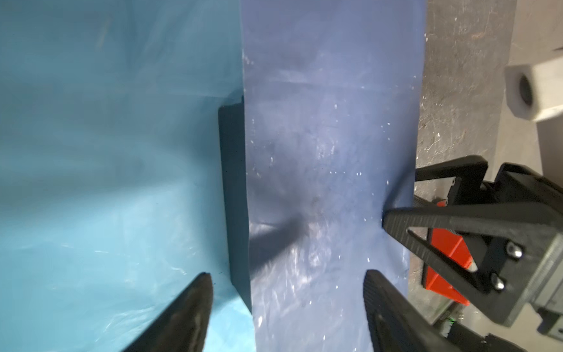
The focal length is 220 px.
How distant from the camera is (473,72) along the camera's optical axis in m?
0.41

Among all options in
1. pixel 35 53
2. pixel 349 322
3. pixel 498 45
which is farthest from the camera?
pixel 498 45

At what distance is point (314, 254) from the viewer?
0.12 meters

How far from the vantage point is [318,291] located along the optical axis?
128mm

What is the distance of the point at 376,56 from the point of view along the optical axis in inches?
4.42

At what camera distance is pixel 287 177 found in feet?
0.34

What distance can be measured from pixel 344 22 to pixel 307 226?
9.5cm

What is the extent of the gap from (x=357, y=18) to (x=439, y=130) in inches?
13.19

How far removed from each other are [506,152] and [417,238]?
2.467ft

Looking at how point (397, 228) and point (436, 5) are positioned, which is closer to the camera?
point (397, 228)

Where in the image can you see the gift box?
[232, 194]

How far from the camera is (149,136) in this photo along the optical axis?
12.8cm

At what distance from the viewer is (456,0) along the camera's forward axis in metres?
0.32

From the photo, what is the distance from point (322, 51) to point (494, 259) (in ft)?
0.47

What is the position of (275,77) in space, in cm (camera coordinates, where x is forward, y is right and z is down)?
(8.8, -0.2, -3.8)

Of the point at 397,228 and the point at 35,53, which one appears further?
the point at 397,228

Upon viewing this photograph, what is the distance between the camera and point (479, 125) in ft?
1.54

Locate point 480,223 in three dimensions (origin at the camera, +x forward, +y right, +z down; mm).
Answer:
(115, 109, 24)
